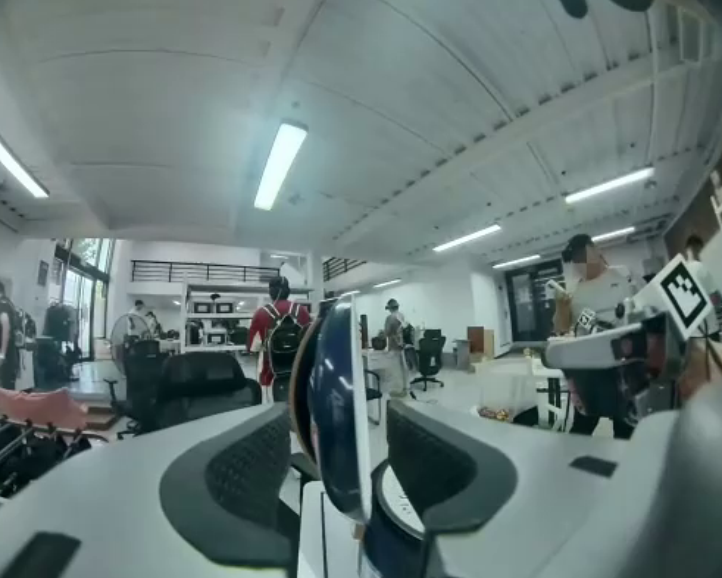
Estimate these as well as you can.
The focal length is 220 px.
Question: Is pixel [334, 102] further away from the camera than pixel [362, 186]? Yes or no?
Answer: no

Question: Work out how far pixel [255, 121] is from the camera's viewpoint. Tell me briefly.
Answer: 4.3 feet or so.

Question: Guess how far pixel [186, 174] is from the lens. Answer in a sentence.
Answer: The camera is 5.8 feet from pixel [186, 174].

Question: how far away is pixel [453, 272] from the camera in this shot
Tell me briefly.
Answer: Looks like 16.9 feet.

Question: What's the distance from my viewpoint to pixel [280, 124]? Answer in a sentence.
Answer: It's 4.0 feet away.

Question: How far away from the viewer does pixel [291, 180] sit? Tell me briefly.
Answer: Roughly 7.6 feet from the viewpoint.

